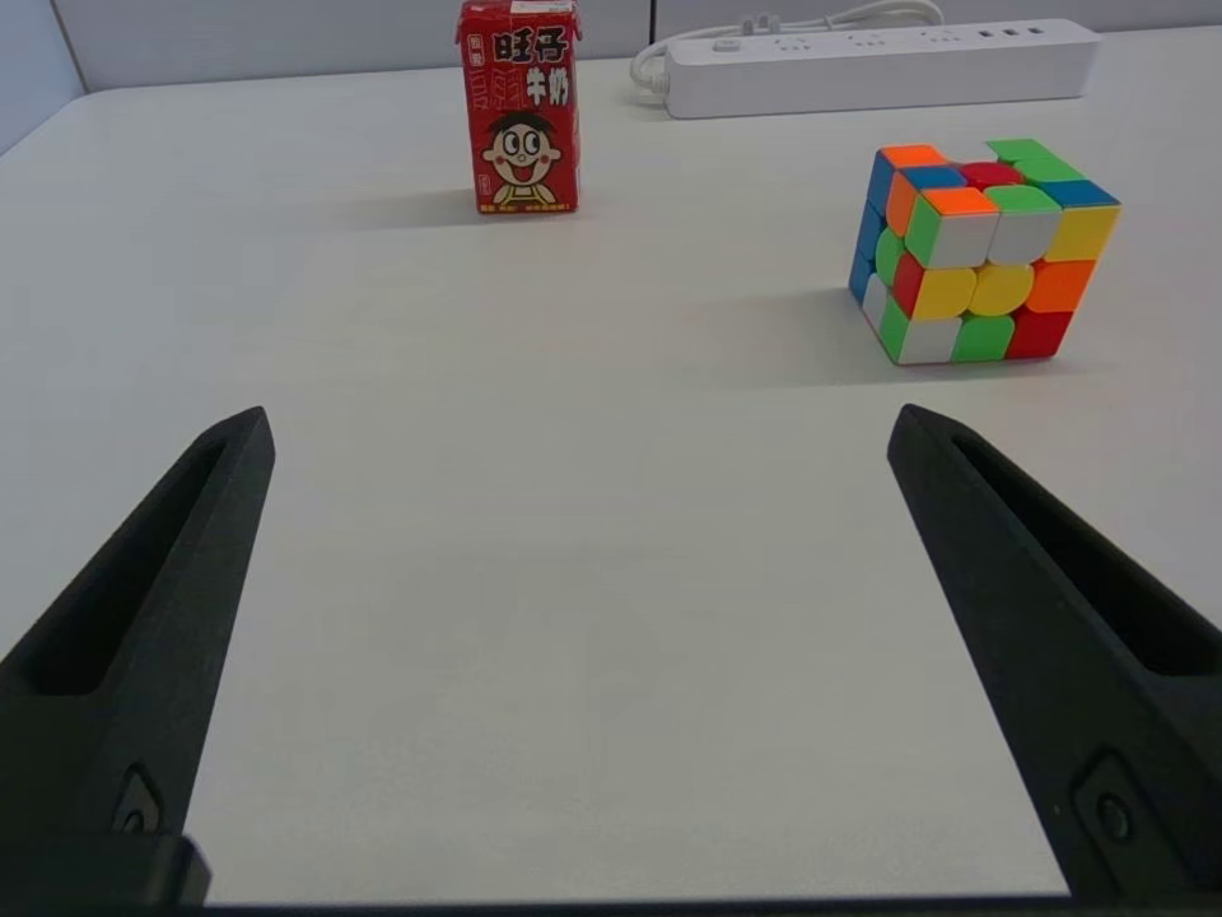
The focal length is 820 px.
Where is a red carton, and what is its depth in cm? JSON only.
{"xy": [519, 108], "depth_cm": 36.0}
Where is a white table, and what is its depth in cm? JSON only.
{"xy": [493, 611], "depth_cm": 21.6}
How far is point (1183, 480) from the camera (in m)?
0.24
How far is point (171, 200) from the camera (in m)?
0.43
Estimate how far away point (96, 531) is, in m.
0.25
